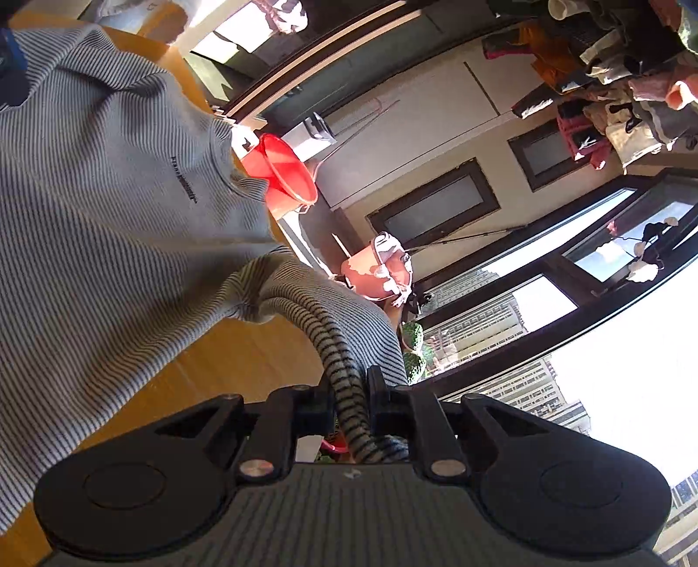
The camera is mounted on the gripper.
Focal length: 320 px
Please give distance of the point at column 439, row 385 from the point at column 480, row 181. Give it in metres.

1.651 metres

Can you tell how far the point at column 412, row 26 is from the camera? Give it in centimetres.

164.0 centimetres

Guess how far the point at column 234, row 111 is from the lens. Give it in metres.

1.418 metres

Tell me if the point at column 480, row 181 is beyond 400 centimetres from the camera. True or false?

false

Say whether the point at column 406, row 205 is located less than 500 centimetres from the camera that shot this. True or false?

true

